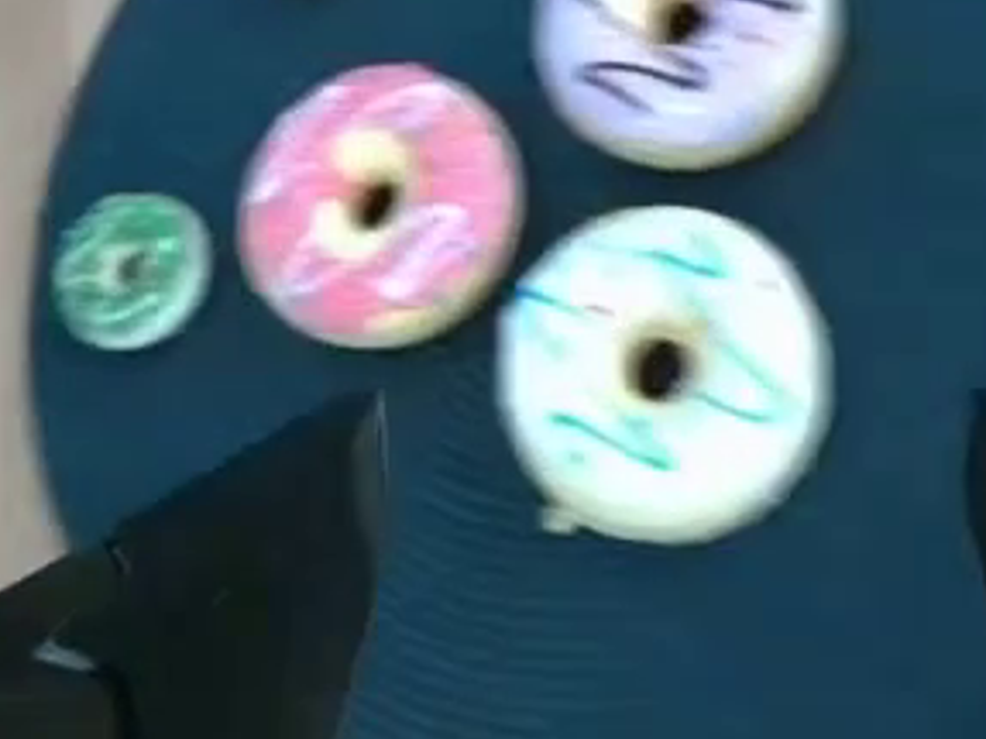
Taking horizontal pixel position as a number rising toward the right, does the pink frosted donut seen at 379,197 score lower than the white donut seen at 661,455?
Yes.

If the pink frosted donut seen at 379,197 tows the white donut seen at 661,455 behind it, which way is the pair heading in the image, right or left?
Left.

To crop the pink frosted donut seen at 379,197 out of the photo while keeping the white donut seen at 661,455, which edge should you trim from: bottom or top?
Top.

